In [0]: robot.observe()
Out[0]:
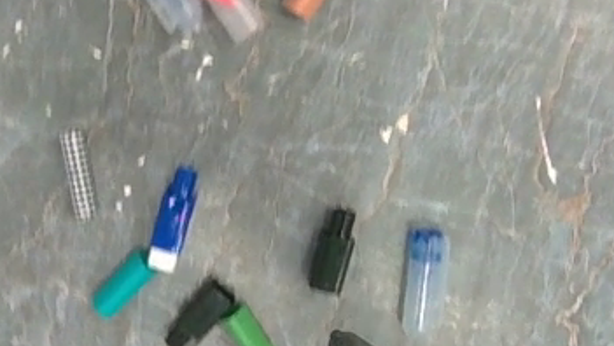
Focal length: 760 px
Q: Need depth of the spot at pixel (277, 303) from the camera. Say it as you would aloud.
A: Thirty-two centimetres
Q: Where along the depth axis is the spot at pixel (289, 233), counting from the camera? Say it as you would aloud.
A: Thirty-one centimetres
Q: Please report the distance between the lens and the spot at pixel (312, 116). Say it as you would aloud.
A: Thirty centimetres
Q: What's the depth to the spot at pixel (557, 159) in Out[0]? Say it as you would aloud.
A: Thirty-one centimetres
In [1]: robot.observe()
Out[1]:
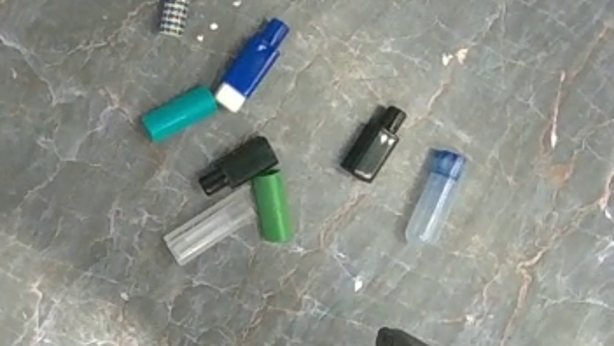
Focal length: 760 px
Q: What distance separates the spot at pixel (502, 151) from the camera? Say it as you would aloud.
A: Thirty-seven centimetres
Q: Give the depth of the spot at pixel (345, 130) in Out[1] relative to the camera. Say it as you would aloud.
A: Thirty-four centimetres
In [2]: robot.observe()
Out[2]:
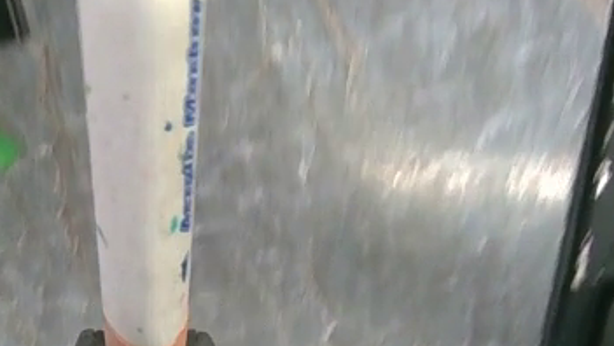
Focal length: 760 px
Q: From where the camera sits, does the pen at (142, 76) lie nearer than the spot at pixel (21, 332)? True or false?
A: True
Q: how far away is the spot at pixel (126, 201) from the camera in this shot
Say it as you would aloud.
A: Nine centimetres
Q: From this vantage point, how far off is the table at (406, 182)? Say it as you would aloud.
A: Twenty-nine centimetres
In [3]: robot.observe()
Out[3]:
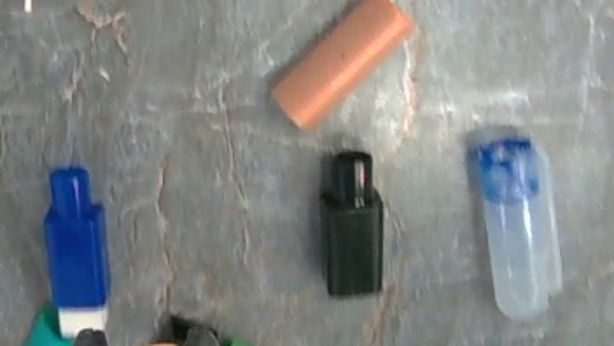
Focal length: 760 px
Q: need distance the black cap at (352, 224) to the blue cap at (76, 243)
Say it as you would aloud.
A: Six centimetres
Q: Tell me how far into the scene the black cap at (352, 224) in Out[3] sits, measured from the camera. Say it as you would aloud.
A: Seventeen centimetres
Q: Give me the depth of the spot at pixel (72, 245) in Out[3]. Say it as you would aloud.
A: Seventeen centimetres
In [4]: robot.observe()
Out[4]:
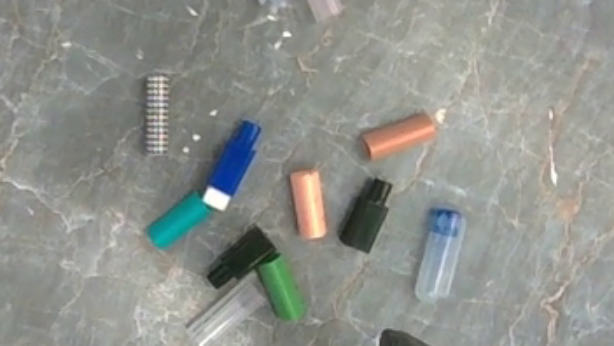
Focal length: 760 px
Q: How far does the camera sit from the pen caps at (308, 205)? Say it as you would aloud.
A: Thirty-five centimetres
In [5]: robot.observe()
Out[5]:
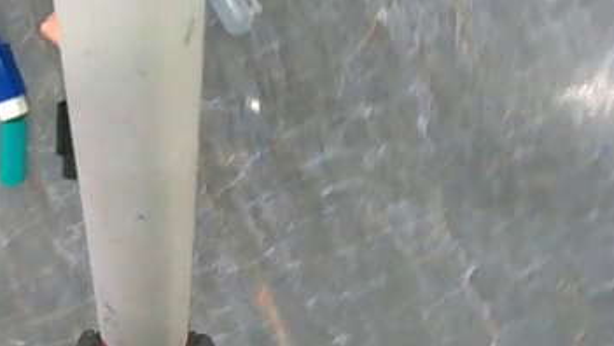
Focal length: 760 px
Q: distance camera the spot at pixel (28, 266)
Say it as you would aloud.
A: Thirty-five centimetres
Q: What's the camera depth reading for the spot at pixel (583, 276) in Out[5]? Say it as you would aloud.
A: Thirty-one centimetres
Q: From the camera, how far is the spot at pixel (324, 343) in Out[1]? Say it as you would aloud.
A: Thirty-five centimetres
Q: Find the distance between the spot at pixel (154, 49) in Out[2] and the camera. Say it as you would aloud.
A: Eight centimetres
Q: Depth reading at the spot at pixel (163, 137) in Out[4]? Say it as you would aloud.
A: Thirty-four centimetres
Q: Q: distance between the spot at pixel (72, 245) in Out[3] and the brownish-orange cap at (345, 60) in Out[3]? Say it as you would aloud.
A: Seven centimetres
